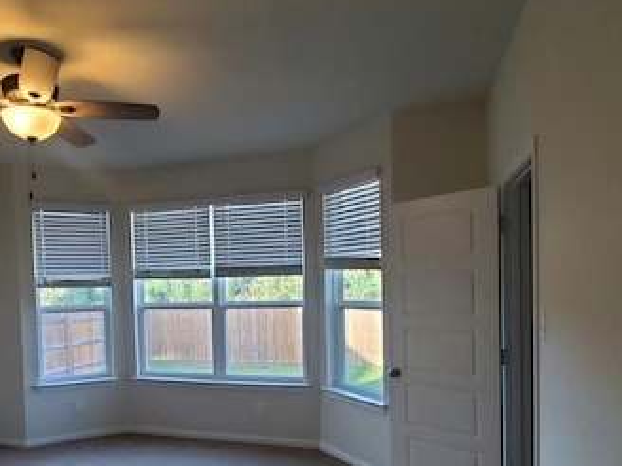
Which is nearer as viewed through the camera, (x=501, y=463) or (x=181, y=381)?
(x=501, y=463)

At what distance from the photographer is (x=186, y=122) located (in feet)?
13.2

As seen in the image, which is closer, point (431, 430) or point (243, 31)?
point (243, 31)

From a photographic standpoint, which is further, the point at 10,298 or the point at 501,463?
the point at 10,298

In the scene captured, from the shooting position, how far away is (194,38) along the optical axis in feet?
9.03

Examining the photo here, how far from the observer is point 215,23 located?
8.61 feet

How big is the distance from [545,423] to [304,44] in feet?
6.52

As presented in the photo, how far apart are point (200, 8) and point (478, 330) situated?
219 cm

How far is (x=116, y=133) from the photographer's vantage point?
13.8 ft

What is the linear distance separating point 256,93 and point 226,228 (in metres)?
1.83

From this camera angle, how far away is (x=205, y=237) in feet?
17.1

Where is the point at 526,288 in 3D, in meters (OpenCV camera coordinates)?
(1.14, 0.33, 3.29)

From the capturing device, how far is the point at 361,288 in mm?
4513

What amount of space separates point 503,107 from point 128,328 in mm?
3762

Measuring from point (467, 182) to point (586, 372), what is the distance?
91.4 inches

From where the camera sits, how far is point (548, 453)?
2206 mm

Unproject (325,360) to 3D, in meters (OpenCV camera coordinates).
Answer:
(0.10, 1.09, 4.78)

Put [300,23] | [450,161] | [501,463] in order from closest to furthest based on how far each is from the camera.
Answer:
[300,23]
[501,463]
[450,161]

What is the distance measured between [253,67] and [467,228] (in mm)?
1480

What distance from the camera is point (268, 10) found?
8.37ft

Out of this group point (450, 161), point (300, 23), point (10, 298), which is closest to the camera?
point (300, 23)

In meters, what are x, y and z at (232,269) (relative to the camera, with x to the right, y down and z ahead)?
(-0.73, 0.35, 5.10)

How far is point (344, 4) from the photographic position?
255 centimetres
